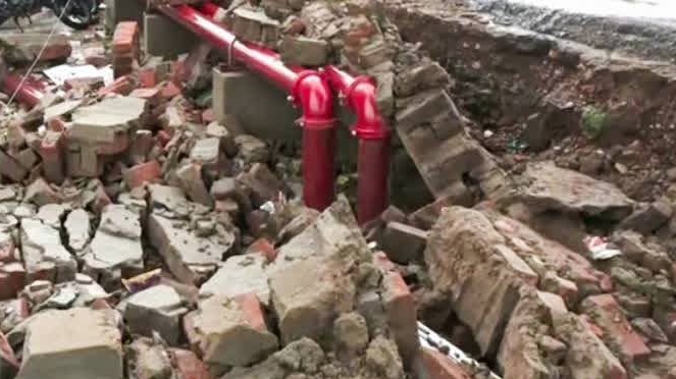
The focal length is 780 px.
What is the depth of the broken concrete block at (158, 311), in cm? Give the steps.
Edges: (121, 308), (187, 308)
Real size ≈ 26.1 cm
Size in pixels = 187 − 121 = 66 px
Depth = focal length × real size / size in pixels = 780 × 26.1 / 66 = 308.5 cm
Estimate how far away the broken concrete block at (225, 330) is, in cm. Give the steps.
Edges: (187, 338), (278, 338)
Real size ≈ 30.8 cm
Size in pixels = 278 − 187 = 91 px
Depth = focal length × real size / size in pixels = 780 × 30.8 / 91 = 264.0 cm
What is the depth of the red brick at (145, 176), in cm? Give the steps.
Edges: (125, 179), (161, 168)
Real size ≈ 22.4 cm
Size in pixels = √((161 − 125)² + (179 − 168)²) = 38 px
Depth = focal length × real size / size in pixels = 780 × 22.4 / 38 = 459.8 cm
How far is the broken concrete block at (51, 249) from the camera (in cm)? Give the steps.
Edges: (40, 220), (40, 278)
Real size ≈ 28.6 cm
Size in pixels = 278 − 220 = 58 px
Depth = focal length × real size / size in pixels = 780 × 28.6 / 58 = 384.6 cm
